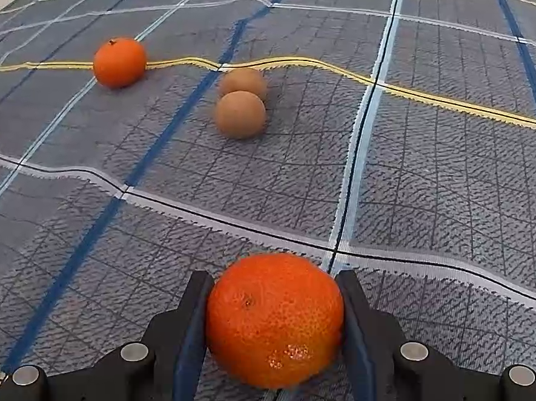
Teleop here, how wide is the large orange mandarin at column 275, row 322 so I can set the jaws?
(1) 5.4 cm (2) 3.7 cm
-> (2) 3.7 cm
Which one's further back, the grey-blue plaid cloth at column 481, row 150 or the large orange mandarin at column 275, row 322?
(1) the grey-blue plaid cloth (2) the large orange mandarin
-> (1) the grey-blue plaid cloth
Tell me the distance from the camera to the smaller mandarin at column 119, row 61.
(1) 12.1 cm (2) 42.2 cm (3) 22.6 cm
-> (3) 22.6 cm
